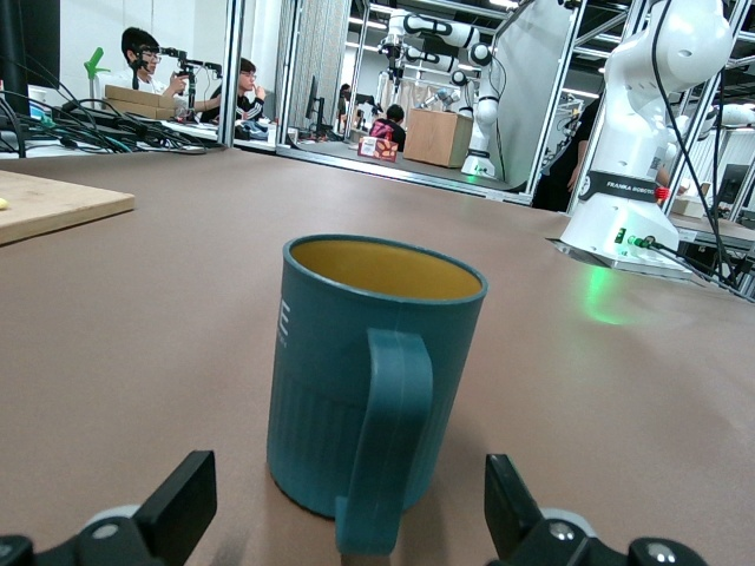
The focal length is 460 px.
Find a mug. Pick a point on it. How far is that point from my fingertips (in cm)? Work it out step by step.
Where the fingertips would meet: at (352, 460), depth ≈ 16.4 cm
Mug: at (379, 313), depth ≈ 14.2 cm
Forward = object depth − fingertip depth = 14.2 − 16.4 = -2.2 cm
Right of the fingertips ≈ 1.0 cm
Down from the fingertips ≈ -5.4 cm
Straight-line distance = √(forward² + right² + down²) = √((-2.2)² + 1.0² + (-5.4)²) = 5.9 cm
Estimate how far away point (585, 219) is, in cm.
79.2
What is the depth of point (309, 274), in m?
0.151
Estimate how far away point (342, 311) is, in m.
0.145
